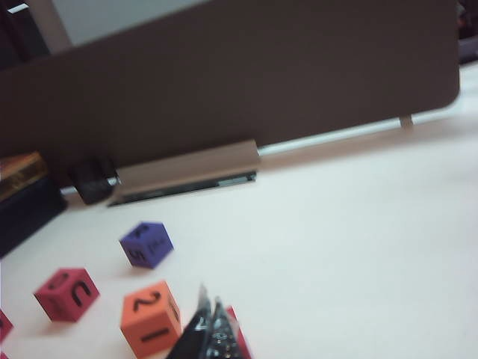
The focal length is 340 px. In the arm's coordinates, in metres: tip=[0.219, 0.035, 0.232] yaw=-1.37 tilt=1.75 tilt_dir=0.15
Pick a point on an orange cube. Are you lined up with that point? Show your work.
Orange cube: at (151, 317)
Spot straight below the gripper: below the image
Gap right in the image: about -0.143 m
Gap up in the image: about 0.206 m
Image right, in the arm's axes = (cos(yaw), sin(yaw)) = (cos(-1.37), sin(-1.37)) = (0.199, -0.980)
Image up, in the arm's axes = (-sin(yaw), cos(yaw)) = (0.980, 0.199)
Move = gap right * image right + gap up * image up = -0.143 * (0.199, -0.980) + 0.206 * (0.980, 0.199) = (0.173, 0.181) m
Goal = tip + move = (0.219, 0.035) + (0.173, 0.181) = (0.392, 0.216) m
Distance to move = sqrt(0.173^2 + 0.181^2) = 0.250 m
Lined up (within 0.02 m)? 0.250 >= 0.02, so no
